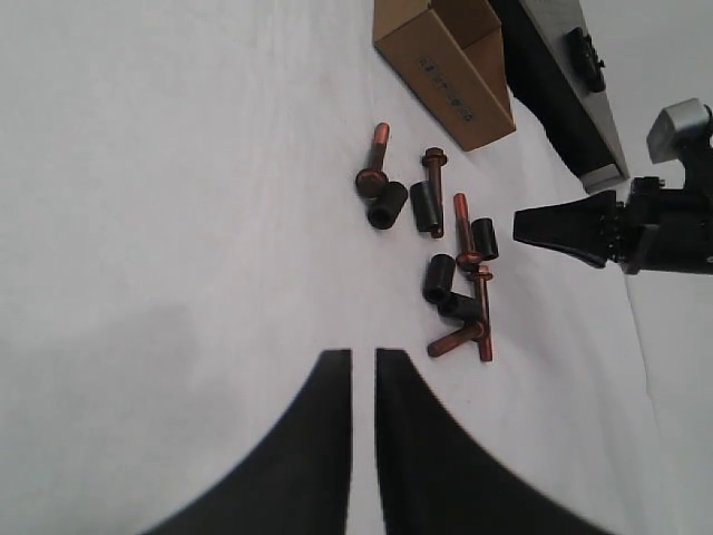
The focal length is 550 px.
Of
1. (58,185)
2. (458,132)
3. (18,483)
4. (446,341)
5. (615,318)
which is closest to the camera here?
(18,483)

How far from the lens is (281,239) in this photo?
26.0 cm

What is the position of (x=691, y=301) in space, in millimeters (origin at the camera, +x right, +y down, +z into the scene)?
(483, 84, 803)

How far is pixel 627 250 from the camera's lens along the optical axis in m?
0.348

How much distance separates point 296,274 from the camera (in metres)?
0.262

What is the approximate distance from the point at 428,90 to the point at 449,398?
234mm

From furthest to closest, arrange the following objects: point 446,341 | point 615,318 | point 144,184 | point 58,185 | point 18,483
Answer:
point 615,318
point 446,341
point 144,184
point 58,185
point 18,483

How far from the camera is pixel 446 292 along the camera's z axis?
0.352 metres

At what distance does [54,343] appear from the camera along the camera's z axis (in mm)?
164

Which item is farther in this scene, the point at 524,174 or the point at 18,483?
the point at 524,174

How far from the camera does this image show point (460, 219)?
0.439 metres

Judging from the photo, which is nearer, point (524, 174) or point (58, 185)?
point (58, 185)

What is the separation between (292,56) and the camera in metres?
0.317

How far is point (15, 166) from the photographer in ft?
0.562

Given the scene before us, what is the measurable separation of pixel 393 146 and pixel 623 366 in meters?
0.521

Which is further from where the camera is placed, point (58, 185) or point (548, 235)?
point (548, 235)

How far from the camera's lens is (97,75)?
0.677 feet

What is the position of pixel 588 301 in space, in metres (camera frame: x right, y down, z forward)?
(0.288, 0.072, 0.689)

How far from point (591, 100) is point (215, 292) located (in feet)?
2.581

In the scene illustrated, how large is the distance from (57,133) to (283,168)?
0.368 ft

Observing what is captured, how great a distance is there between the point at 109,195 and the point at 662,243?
0.310 meters

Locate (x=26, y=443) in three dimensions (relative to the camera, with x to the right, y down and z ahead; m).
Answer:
(-0.090, 0.054, 0.150)

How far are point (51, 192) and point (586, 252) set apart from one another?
1.014ft
